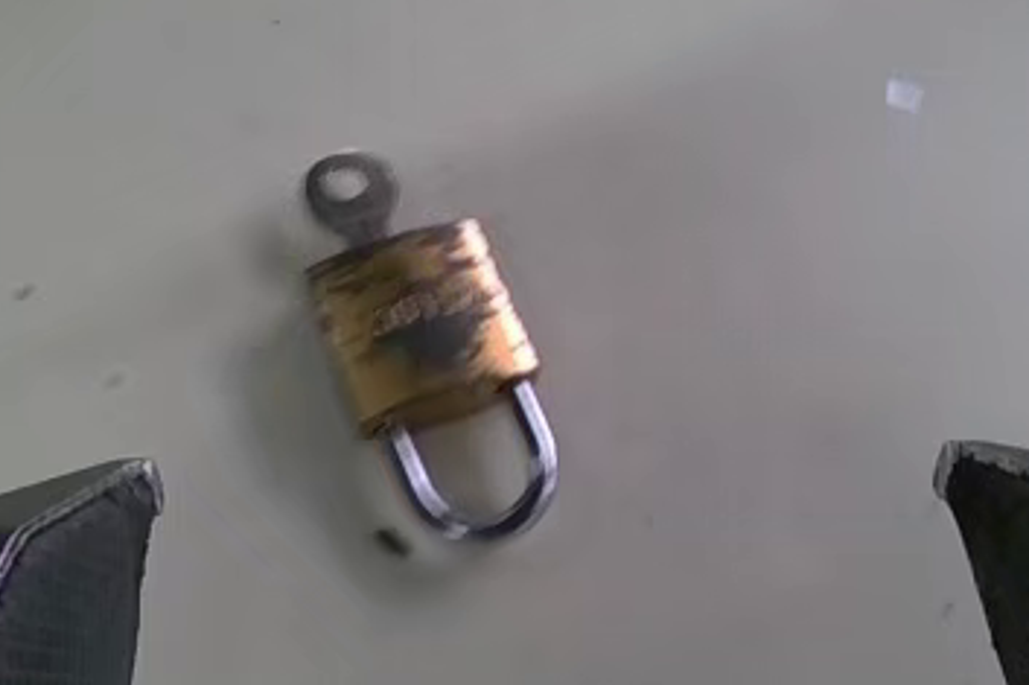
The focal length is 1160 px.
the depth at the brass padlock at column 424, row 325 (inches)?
5.4
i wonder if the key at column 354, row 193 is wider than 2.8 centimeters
no
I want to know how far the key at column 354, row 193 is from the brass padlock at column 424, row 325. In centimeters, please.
2.4
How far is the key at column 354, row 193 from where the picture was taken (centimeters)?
15.1
